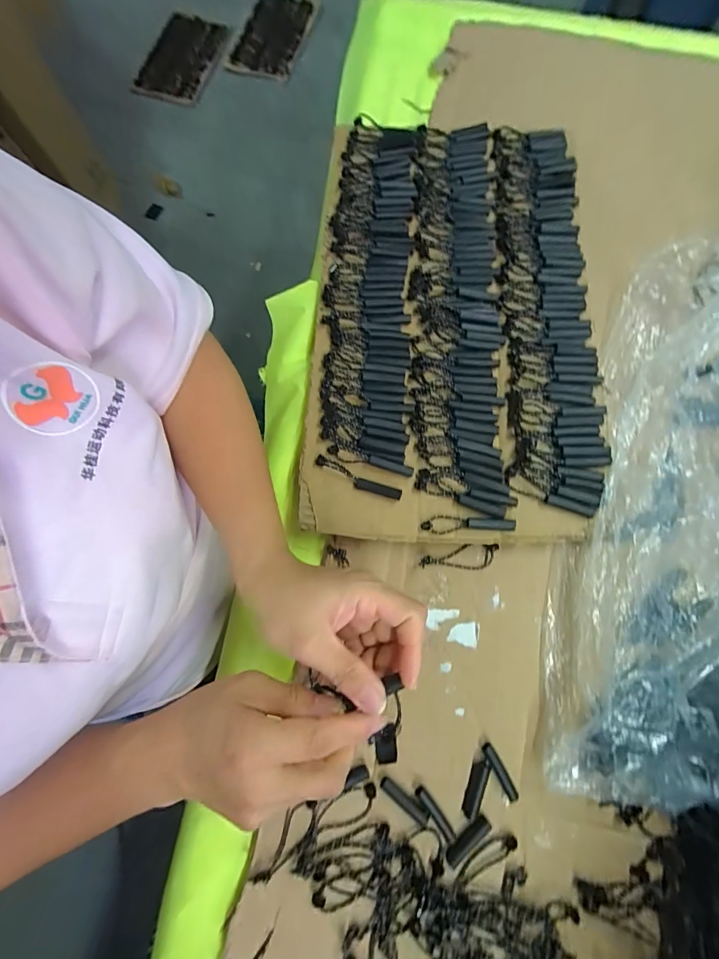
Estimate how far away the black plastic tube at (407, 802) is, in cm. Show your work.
Edges: (381, 778), (428, 822)
Actual size: about 4.6 cm
Apparent size = sqrt((428 - 381)^2 + (822 - 778)^2) = 64 px
Focal length: about 410 px
Distance from the camera = focal length * actual size / apparent size = 410 * 4.6 / 64 = 29.5 cm
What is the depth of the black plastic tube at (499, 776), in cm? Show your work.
Edges: (483, 743), (516, 801)
Actual size: about 4.8 cm
Apparent size = sqrt((516 - 483)^2 + (801 - 743)^2) = 67 px
Distance from the camera = focal length * actual size / apparent size = 410 * 4.8 / 67 = 29.4 cm
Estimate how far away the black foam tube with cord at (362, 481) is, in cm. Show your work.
Edges: (315, 461), (400, 499)
Actual size: about 7.5 cm
Apparent size = sqrt((400 - 315)^2 + (499 - 461)^2) = 93 px
Distance from the camera = focal length * actual size / apparent size = 410 * 7.5 / 93 = 33.1 cm
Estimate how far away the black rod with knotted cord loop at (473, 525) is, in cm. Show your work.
Edges: (420, 525), (515, 525)
Actual size: about 7.5 cm
Apparent size = 515 - 420 = 95 px
Distance from the camera = focal length * actual size / apparent size = 410 * 7.5 / 95 = 32.4 cm
